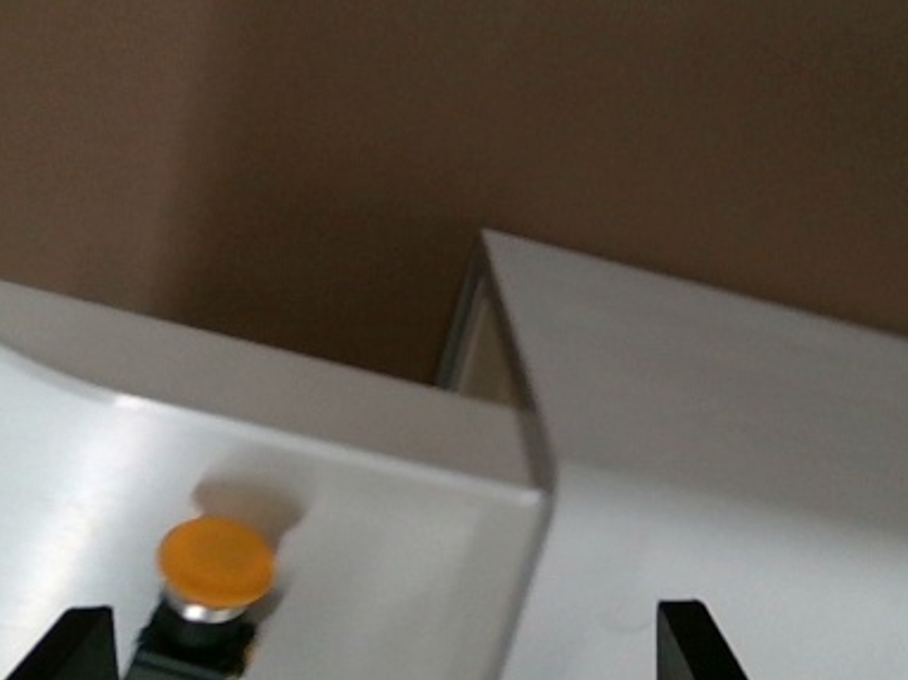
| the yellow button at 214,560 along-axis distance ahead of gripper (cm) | 13 |
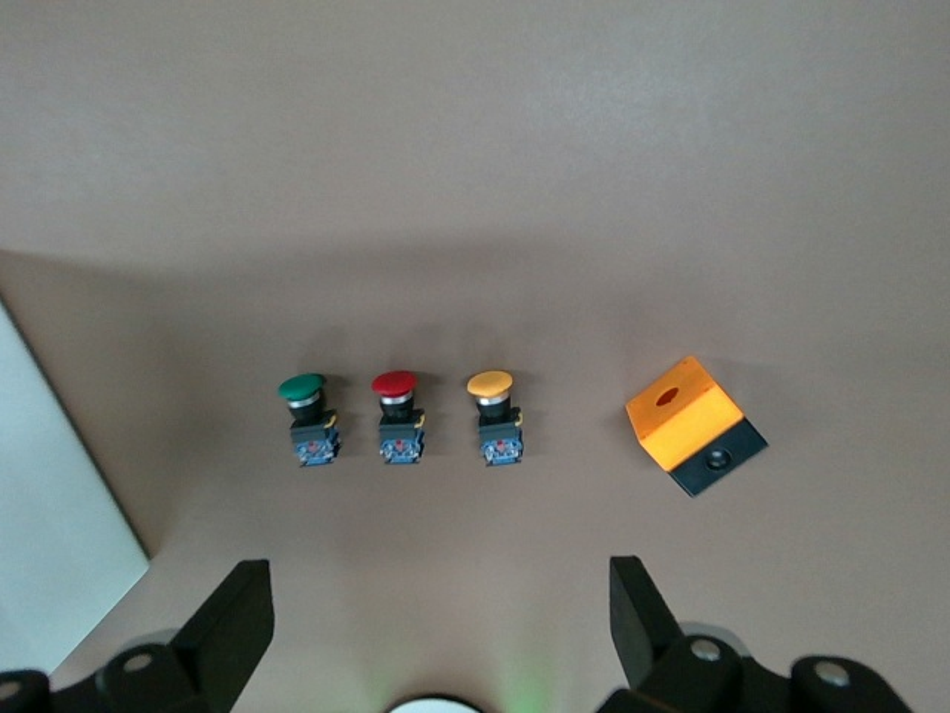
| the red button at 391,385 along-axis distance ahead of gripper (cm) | 33 |
